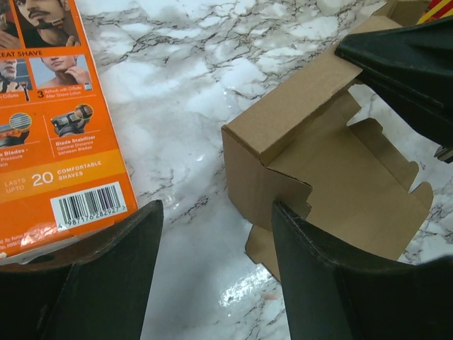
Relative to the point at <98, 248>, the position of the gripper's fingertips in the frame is higher.
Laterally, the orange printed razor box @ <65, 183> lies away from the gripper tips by 8.2 centimetres to the left.
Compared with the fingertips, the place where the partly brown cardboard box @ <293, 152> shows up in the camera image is higher.
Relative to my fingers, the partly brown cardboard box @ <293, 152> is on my right.
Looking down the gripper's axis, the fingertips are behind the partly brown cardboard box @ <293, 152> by 8.2 centimetres.
